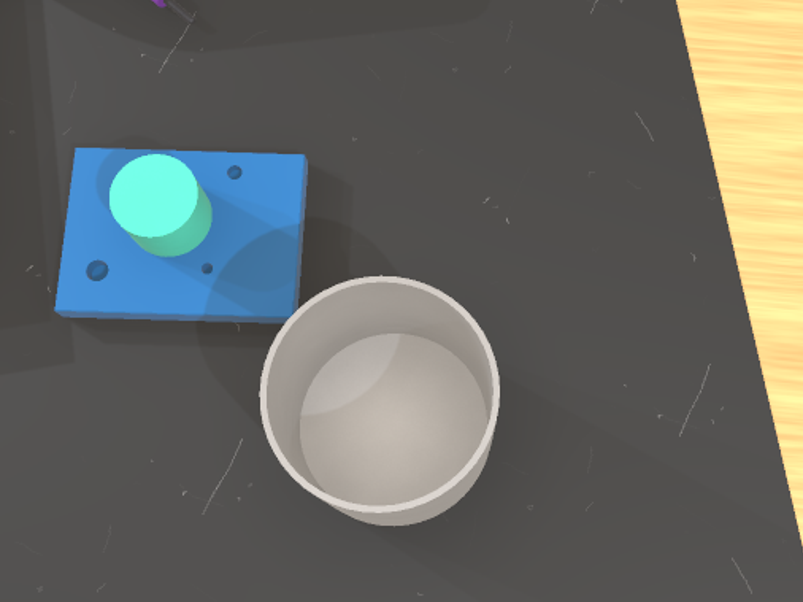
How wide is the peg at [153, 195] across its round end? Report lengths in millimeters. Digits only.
36
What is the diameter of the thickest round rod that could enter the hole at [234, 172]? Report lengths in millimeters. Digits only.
7
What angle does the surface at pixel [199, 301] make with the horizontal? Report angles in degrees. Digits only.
0
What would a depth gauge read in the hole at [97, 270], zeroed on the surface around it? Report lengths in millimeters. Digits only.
7
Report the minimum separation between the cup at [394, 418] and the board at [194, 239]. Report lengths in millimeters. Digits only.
20
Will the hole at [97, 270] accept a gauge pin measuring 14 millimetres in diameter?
No.
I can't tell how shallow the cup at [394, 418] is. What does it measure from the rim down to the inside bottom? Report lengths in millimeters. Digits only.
79
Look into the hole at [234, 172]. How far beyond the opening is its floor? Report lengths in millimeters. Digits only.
5
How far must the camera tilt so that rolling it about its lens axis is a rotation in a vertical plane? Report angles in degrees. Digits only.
75
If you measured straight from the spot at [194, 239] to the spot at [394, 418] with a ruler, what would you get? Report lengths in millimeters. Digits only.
112
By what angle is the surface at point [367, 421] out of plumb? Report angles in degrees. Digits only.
90
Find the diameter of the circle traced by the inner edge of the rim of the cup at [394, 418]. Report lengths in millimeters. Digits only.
78
